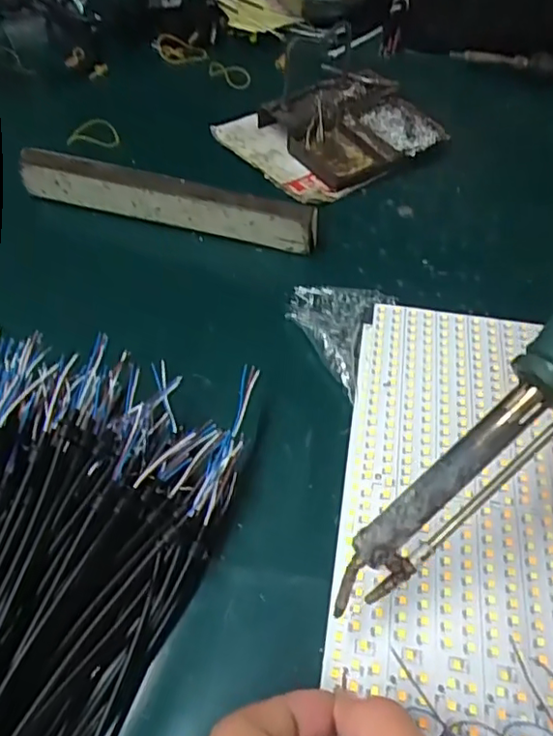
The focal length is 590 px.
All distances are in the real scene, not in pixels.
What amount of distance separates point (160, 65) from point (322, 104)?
17.4 cm

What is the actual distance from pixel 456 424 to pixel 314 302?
0.369ft

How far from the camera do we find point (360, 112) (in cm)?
46.6

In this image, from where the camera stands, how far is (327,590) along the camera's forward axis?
252 mm

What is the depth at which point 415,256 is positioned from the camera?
38.5cm

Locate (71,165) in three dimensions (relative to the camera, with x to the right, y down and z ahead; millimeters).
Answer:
(-134, -132, 381)

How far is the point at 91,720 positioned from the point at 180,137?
391 mm

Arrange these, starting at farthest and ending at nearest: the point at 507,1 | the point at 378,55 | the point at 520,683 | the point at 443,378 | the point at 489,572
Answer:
1. the point at 378,55
2. the point at 507,1
3. the point at 443,378
4. the point at 489,572
5. the point at 520,683

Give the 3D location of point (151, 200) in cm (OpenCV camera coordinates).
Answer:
(-8.1, -10.8, 37.9)

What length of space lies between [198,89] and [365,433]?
14.28 inches

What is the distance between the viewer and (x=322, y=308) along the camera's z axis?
35.4 centimetres

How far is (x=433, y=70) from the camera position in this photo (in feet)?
1.767

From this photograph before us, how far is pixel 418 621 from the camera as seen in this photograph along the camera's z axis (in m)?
0.237

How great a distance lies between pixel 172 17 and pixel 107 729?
0.606 metres

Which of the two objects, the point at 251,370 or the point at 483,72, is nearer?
the point at 251,370

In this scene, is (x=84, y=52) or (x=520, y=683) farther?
(x=84, y=52)

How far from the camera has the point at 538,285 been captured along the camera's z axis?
0.365 meters

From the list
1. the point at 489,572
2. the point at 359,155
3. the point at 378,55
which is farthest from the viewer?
the point at 378,55

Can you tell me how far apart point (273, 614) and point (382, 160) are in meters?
0.326

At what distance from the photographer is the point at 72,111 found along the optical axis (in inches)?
18.63

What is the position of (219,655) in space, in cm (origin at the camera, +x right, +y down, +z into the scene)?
(-2.3, 11.5, 23.4)

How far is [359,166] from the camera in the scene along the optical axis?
42.6cm

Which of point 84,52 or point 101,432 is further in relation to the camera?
point 84,52
